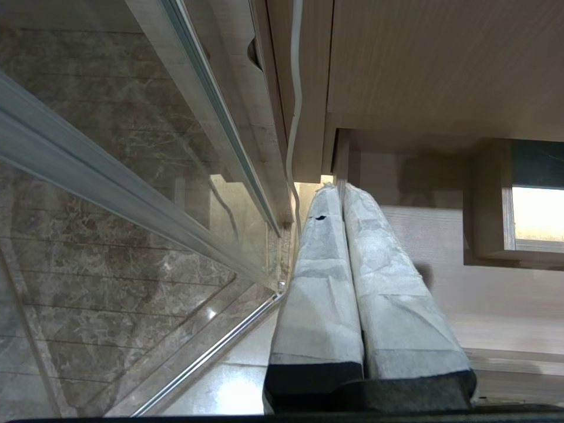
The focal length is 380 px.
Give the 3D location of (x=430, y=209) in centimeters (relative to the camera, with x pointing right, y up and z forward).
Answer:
(25.9, 0.4, 64.9)

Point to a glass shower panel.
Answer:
(107, 194)

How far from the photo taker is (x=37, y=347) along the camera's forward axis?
0.805 meters

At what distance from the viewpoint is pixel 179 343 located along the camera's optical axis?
80.5 cm

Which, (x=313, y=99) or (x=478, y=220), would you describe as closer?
(x=313, y=99)

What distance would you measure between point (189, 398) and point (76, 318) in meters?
0.289

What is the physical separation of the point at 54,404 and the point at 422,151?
0.844 m

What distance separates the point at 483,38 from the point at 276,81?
19.3cm

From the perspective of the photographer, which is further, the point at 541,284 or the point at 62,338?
the point at 62,338

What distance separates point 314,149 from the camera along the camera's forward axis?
0.564 metres

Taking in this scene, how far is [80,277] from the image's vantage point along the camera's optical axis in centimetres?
84.0

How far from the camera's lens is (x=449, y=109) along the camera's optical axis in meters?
0.437

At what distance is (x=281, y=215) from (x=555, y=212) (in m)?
0.540

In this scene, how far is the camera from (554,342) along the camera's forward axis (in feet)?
2.009

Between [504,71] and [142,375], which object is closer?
[504,71]

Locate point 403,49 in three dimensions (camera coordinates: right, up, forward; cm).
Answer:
(11.2, 14.9, 34.4)

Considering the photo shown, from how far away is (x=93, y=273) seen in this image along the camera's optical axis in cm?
84.2

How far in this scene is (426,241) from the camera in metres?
0.639
